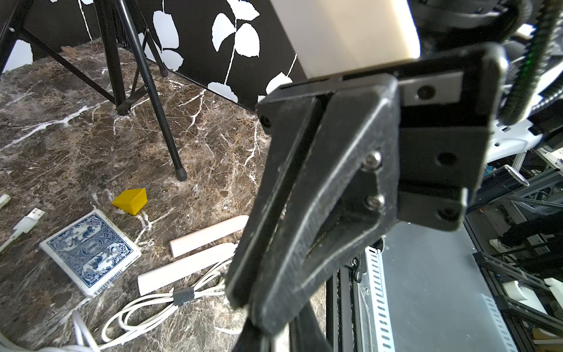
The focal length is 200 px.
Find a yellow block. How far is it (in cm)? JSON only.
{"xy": [130, 201], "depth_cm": 30.0}
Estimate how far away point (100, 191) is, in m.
0.322
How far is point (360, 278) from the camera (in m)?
0.404
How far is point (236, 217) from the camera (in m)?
0.372
